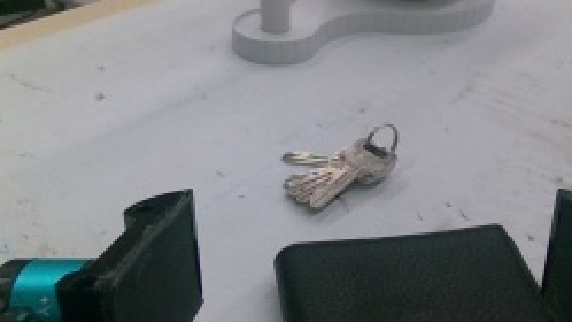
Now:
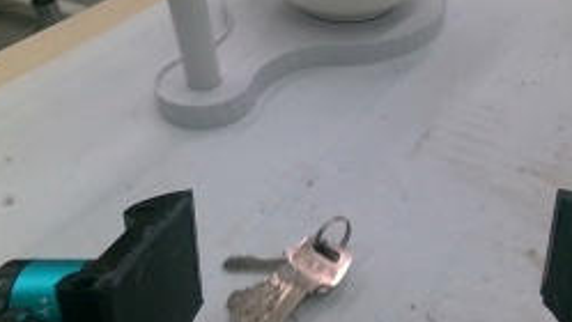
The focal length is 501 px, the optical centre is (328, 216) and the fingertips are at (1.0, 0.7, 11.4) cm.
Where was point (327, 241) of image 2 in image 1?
[376, 143]
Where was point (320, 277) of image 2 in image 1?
[368, 167]
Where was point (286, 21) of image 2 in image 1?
out of view
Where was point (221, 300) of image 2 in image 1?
[279, 181]
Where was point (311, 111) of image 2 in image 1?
[367, 62]
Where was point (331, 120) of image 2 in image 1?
[385, 70]
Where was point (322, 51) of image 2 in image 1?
[381, 18]
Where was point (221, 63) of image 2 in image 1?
[292, 15]
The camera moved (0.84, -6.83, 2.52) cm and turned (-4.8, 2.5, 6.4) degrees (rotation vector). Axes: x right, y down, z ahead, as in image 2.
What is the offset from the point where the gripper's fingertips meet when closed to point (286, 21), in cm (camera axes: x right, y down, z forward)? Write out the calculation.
Same point in image 1: out of view, so can't triangulate
Estimated depth: about 34.0 cm
Right of the camera = (x - centre x) * depth / focal length = (286 - 328) * 34.0 / 501 = -2.9 cm
Down from the camera = (y - centre y) * depth / focal length = (21 - 216) * 34.0 / 501 = -13.2 cm
Offset = (right, down, depth) - fingertips = (-2.9, -13.2, 34.0) - (1.0, 0.7, 11.4) = (-3.9, -13.9, 22.6) cm
Between the fingers? no
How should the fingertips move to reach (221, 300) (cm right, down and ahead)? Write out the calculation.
Same point in image 1: (279, 181)
Lens distortion: small
Corrected for the turn = (279, 181) rotated by (4.8, -2.5, -6.4) degrees = (250, 145)
Parallax in y = 145 - 300 = -155 px
Pixels from centre = 145 - 216 = -71 px
Depth = (focal length * move down - pixels from centre * move ahead) / parallax = (501 * (-6.83) - (-71) * 2.52) / (-155) = (-3421.83 - (-178.92)) / (-155) = -3242.91 / (-155) = 20.9 cm
Right of the camera = (x - centre x) * depth / focal length = (221 - 328) * 20.9 / 501 = -4.5 cm
Down from the camera = (y - centre y) * depth / focal length = (300 - 216) * 20.9 / 501 = 3.5 cm
Offset = (right, down, depth) - fingertips = (-4.5, 3.5, 20.9) - (1.0, 0.7, 11.4) = (-5.5, 2.8, 9.5) cm
Between the fingers? no
